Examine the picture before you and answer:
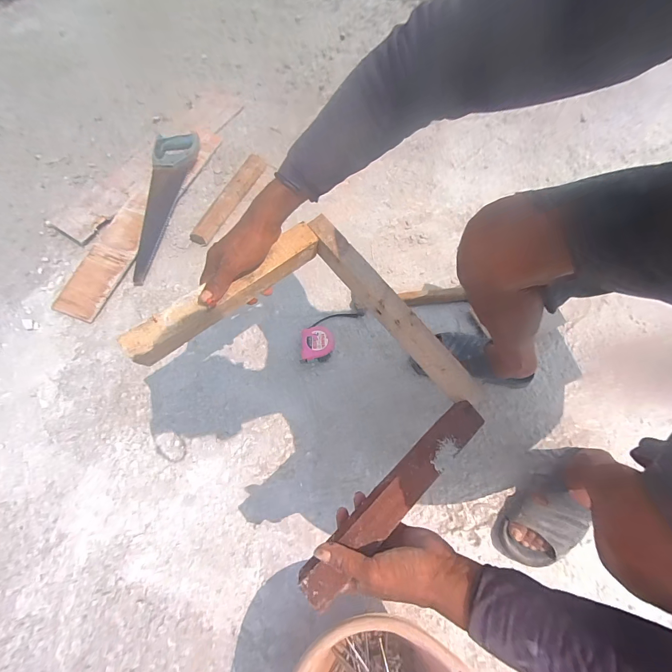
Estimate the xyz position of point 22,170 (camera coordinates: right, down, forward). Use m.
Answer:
(-1.076, -0.568, 1.134)

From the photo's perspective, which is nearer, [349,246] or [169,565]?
[349,246]

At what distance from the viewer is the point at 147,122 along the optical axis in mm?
1240

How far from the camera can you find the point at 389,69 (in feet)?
1.051

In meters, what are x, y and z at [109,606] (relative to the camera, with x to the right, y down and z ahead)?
(-0.419, 0.498, 0.610)

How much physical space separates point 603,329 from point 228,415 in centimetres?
93.8

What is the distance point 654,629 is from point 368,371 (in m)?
0.558

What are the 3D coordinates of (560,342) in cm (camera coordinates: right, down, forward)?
(55.9, 1.7, 82.2)

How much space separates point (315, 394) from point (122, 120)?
130.9 cm

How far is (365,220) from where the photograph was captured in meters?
0.996

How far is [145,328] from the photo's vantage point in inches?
15.38

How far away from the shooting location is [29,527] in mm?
670

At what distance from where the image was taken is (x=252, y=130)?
1.185 m

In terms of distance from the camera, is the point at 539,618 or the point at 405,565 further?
the point at 405,565

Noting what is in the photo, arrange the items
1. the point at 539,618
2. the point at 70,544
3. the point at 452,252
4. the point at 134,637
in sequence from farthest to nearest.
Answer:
the point at 452,252 > the point at 70,544 > the point at 134,637 > the point at 539,618

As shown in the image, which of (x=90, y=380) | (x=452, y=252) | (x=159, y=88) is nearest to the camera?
(x=90, y=380)

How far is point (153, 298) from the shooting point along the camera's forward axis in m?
0.911

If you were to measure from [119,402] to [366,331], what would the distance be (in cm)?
61.0

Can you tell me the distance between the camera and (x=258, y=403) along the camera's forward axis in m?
0.755

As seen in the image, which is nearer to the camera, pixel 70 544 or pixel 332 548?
pixel 332 548

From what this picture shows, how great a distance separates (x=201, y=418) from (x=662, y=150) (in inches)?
64.24

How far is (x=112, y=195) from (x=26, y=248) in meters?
0.290

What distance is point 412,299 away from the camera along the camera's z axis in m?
0.842
